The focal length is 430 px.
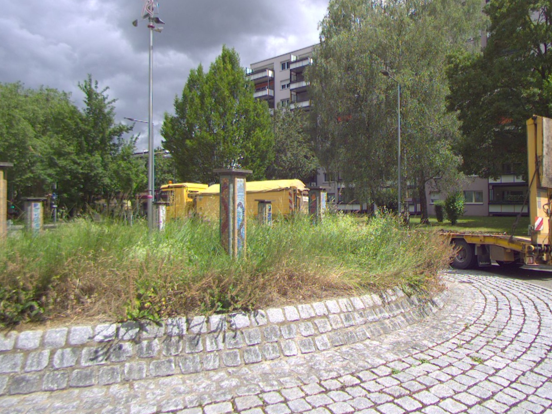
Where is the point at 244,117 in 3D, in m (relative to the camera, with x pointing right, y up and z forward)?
(-1.87, 5.15, 25.80)

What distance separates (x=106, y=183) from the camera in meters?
46.1

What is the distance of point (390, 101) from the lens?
78.8 feet

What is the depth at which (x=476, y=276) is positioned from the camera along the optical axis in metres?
8.63

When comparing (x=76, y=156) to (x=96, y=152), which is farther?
(x=96, y=152)

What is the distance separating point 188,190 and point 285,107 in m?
45.9

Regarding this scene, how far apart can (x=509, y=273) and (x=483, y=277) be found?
1634 mm

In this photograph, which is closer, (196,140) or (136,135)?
(196,140)

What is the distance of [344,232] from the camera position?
680 centimetres

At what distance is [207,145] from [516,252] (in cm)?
1673

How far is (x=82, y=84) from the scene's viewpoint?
4539 cm

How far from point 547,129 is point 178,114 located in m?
19.8

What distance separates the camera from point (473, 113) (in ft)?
62.6

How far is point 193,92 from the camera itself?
23950 mm

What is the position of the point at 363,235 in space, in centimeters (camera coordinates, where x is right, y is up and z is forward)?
(142, -44, 683)

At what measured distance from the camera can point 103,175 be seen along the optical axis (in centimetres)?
4358

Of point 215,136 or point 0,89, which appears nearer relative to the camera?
point 215,136

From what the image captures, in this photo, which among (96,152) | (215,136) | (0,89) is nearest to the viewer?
(215,136)

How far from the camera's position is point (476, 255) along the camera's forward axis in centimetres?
1035

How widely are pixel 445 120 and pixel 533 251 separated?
21650 mm

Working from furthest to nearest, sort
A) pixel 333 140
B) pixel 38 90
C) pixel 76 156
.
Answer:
pixel 38 90 → pixel 76 156 → pixel 333 140

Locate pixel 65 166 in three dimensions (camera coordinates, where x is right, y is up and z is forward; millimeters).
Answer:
(-19879, 3812, 42799)

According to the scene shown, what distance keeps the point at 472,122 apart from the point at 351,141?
24.9 ft
